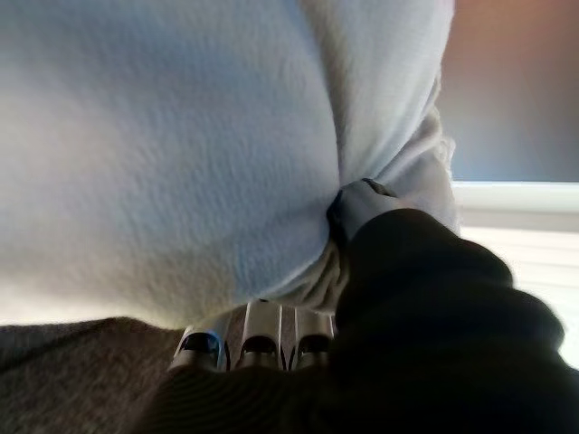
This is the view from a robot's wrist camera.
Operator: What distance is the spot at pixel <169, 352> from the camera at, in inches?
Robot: The camera is 12.7 in from the spot at pixel <169, 352>.
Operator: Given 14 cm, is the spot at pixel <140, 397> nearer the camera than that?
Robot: no
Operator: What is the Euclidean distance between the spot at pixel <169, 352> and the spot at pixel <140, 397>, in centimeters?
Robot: Estimated: 5.8 cm.
